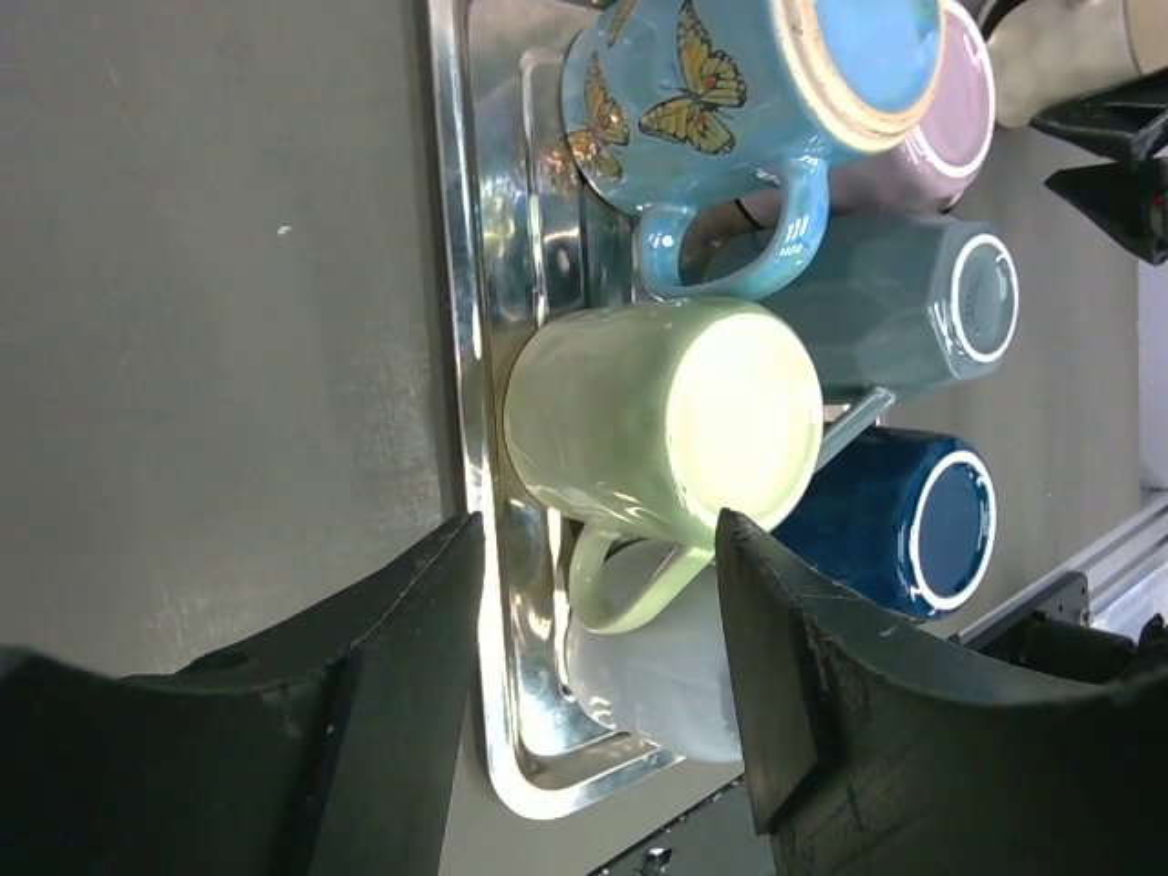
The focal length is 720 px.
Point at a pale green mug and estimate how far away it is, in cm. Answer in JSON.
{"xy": [659, 415], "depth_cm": 20.8}
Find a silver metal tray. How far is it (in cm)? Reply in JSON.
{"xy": [537, 250], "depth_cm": 28.0}
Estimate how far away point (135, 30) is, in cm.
20.4
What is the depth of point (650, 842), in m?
0.335
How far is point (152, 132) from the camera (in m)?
0.208
